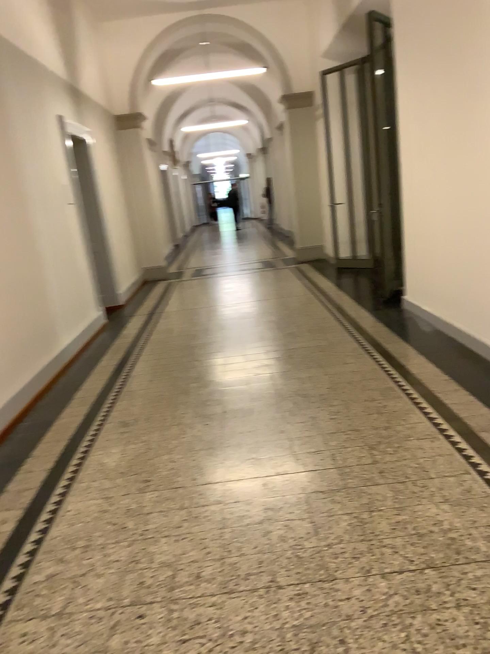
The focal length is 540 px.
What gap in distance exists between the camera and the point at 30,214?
15.5 feet

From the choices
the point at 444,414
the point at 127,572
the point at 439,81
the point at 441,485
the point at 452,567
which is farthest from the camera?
the point at 439,81

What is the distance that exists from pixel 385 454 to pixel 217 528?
100 cm

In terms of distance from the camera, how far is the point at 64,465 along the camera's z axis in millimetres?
3189

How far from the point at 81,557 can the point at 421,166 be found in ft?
13.6

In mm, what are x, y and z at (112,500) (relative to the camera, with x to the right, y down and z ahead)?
(-675, 887, 2752)

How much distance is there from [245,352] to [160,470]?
81.1 inches

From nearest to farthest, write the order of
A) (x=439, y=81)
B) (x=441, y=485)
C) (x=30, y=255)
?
(x=441, y=485) → (x=439, y=81) → (x=30, y=255)

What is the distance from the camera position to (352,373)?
163 inches

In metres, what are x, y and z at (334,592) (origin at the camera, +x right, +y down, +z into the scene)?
(0.32, 0.97, 1.97)

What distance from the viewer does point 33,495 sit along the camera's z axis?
9.49 ft

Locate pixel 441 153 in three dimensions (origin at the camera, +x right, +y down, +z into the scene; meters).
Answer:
(1.59, -1.39, 4.42)

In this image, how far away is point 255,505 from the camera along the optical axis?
2555 mm

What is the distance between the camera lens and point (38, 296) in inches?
188

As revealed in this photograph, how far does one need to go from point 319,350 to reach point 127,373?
1.68 metres

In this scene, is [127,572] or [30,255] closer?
[127,572]

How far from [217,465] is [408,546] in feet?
3.81

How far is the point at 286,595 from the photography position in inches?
78.0

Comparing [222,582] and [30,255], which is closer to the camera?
[222,582]

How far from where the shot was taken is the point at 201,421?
3.59 meters

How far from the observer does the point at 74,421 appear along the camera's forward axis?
3.81 metres

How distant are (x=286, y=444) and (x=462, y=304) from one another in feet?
7.38
